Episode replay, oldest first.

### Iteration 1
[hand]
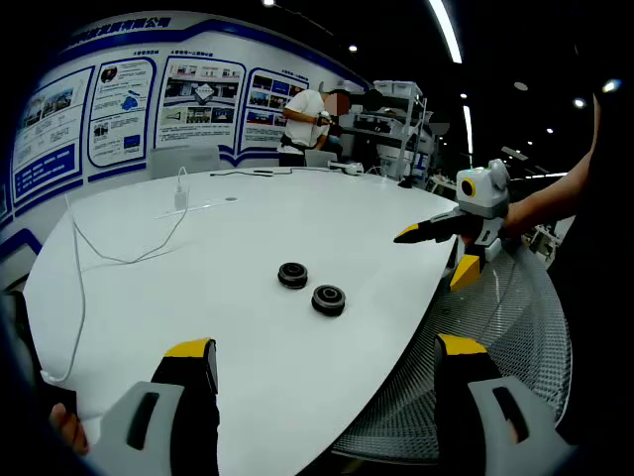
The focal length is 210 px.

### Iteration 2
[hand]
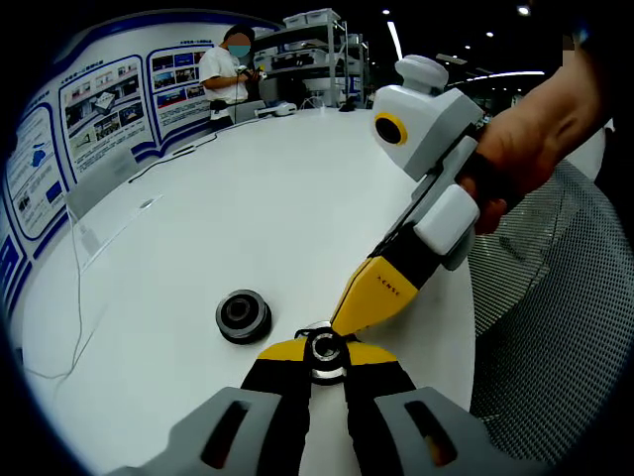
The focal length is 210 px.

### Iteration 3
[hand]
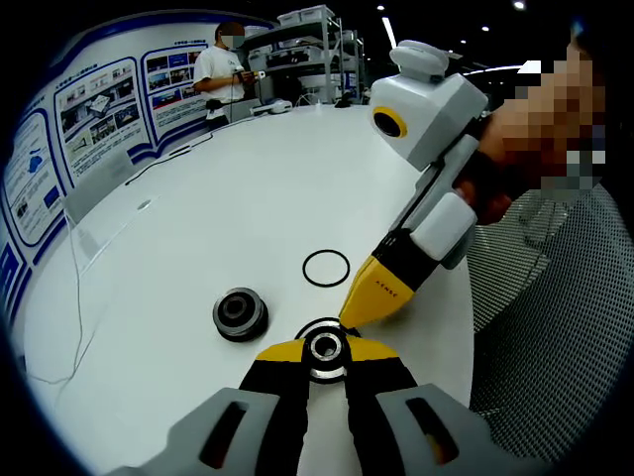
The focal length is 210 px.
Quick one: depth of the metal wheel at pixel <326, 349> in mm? 125 mm
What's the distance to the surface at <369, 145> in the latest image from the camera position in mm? 469 mm
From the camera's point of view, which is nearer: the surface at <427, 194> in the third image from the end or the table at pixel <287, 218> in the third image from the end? The table at pixel <287, 218> in the third image from the end
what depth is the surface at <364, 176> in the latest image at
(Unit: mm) 333 mm
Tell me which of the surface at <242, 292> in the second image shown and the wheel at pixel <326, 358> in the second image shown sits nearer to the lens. The wheel at pixel <326, 358> in the second image shown
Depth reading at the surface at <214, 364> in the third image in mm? 128 mm
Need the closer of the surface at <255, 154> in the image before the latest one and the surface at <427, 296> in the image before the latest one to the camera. The surface at <427, 296> in the image before the latest one
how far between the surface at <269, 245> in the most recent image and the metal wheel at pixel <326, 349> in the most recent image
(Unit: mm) 133 mm
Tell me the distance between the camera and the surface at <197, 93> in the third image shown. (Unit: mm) 1671 mm
